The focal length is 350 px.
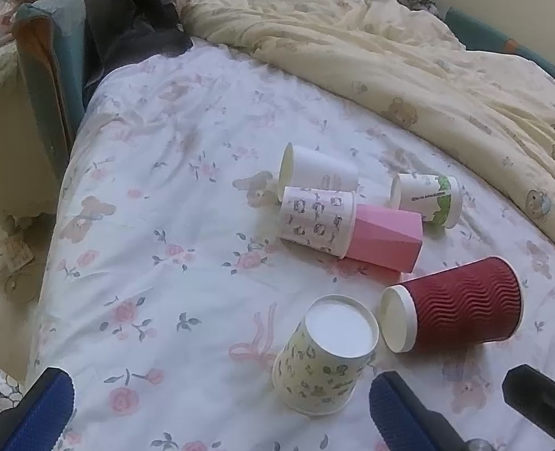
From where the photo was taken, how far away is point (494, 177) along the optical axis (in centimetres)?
51.7

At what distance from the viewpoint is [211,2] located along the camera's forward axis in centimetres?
93.1

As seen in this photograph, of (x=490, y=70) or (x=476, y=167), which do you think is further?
(x=490, y=70)

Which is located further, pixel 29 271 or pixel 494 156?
pixel 29 271

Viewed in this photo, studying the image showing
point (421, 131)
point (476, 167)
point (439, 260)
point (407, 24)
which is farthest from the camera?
point (407, 24)

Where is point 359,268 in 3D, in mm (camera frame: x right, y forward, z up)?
(87, 365, -43)

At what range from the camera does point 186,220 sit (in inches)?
14.54

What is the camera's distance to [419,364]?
29.3cm

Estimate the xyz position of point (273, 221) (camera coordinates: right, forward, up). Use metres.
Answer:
(-0.004, 0.393, 0.005)

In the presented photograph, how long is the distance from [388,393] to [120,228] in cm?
30.0

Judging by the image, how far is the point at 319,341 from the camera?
0.215 m

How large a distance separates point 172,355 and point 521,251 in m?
0.487

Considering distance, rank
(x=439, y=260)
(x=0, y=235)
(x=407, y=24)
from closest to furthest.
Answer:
1. (x=439, y=260)
2. (x=0, y=235)
3. (x=407, y=24)

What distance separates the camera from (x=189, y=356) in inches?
10.02

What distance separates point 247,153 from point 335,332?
0.322 metres

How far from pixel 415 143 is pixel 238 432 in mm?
542

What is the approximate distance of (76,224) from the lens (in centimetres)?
32.3

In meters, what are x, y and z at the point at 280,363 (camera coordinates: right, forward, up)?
(0.004, 0.251, -0.103)

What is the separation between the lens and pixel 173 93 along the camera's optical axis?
1.871 ft

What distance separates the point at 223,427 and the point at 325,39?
77.3cm

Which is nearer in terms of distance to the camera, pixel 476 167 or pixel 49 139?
pixel 49 139

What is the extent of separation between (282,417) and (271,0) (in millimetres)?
1437

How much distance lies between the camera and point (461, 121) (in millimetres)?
553
